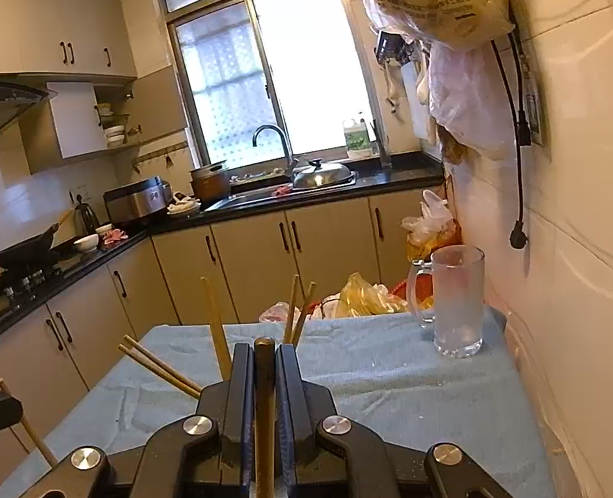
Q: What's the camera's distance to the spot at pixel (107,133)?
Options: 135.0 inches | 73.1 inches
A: 73.1 inches
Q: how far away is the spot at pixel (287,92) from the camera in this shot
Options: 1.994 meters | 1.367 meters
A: 1.994 meters
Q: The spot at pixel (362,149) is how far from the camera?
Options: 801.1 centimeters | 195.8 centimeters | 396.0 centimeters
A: 195.8 centimeters
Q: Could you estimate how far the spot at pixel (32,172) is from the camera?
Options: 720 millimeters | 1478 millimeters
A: 1478 millimeters
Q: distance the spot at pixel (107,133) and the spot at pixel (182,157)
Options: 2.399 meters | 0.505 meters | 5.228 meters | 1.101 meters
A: 0.505 meters
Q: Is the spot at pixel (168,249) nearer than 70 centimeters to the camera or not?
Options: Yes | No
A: No
